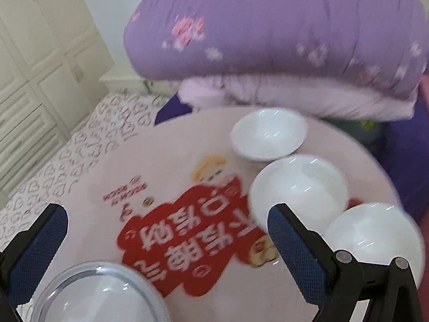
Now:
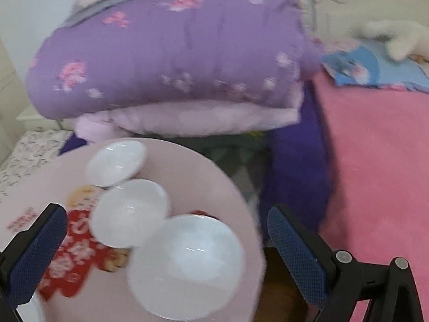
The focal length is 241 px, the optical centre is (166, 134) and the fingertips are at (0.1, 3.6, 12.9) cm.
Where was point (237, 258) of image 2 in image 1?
[418, 253]
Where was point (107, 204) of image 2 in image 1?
[268, 179]
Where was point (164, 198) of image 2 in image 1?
[342, 179]
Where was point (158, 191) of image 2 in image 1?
[334, 170]
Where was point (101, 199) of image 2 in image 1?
[261, 173]
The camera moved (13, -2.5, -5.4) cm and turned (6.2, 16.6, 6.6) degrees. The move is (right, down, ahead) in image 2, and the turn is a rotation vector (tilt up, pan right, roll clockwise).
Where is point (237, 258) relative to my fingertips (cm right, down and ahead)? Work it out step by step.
Match in image 1: (418, 253)
Lens distortion: too large to triangulate
Depth ≈ 21.7 cm
Right of the camera ≈ 7.4 cm
Down from the camera ≈ 12.7 cm
Offset = (right, down, depth) − fingertips = (7.4, 12.7, 21.7) − (0.1, 3.6, 12.9) = (7.3, 9.1, 8.8) cm
Between the fingers? no
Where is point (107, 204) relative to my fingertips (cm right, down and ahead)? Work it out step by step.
Match in image 1: (268, 179)
Lens distortion: too large to triangulate
Depth ≈ 33.1 cm
Right of the camera ≈ -8.6 cm
Down from the camera ≈ 10.0 cm
Offset = (right, down, depth) − fingertips = (-8.6, 10.0, 33.1) − (0.1, 3.6, 12.9) = (-8.7, 6.4, 20.2) cm
Between the fingers? no
